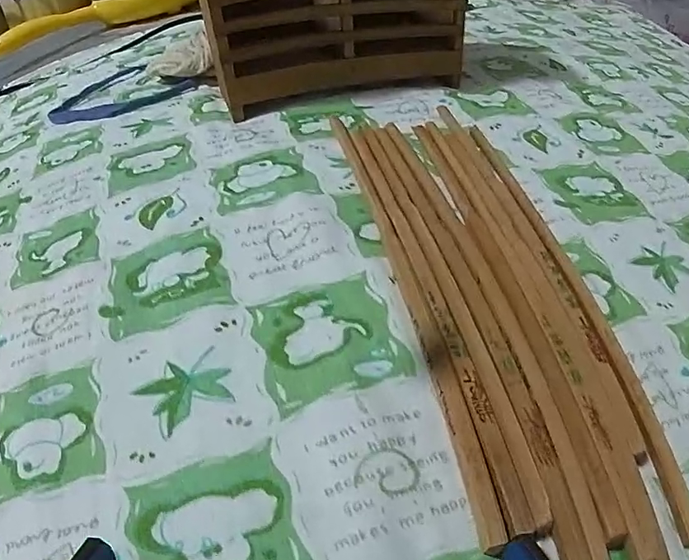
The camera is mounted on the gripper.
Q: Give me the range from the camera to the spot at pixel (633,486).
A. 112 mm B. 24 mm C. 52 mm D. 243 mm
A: A
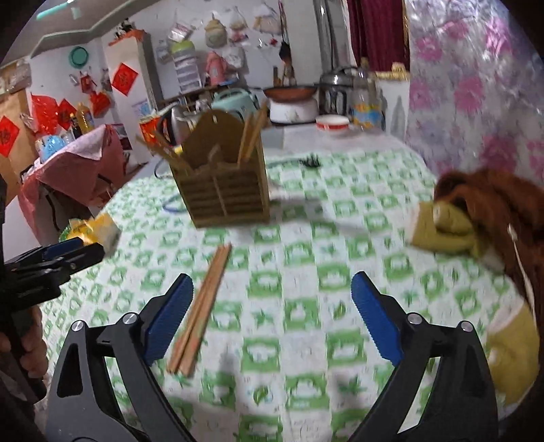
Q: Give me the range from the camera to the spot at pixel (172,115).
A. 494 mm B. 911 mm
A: B
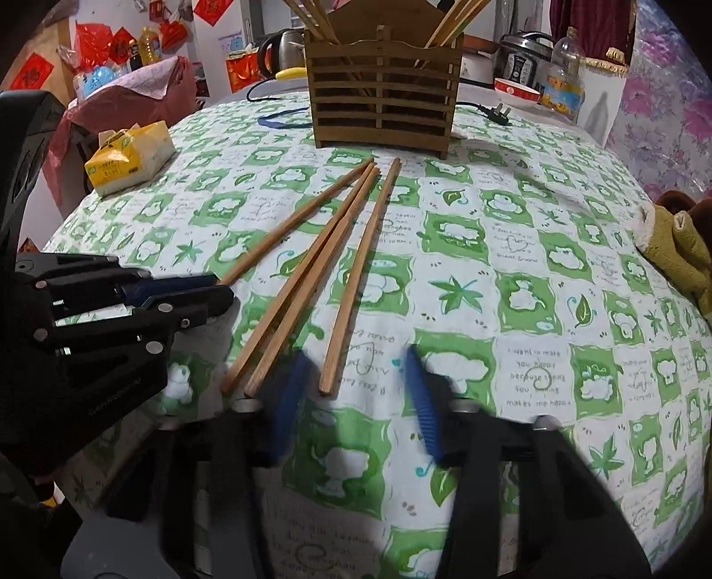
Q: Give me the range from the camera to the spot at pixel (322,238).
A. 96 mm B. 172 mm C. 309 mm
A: B
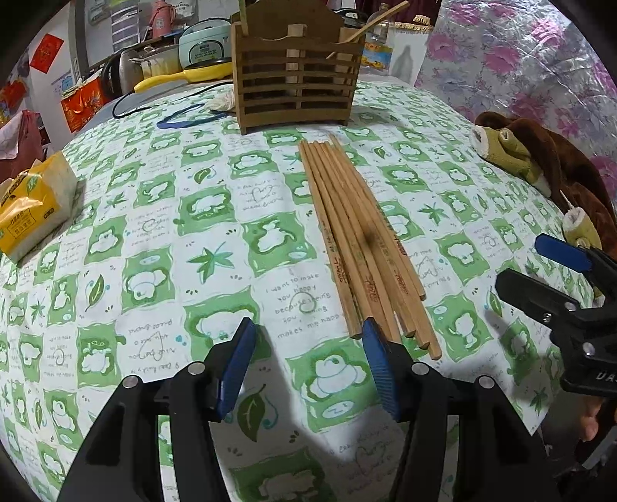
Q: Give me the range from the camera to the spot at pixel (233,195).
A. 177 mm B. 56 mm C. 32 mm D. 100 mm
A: A
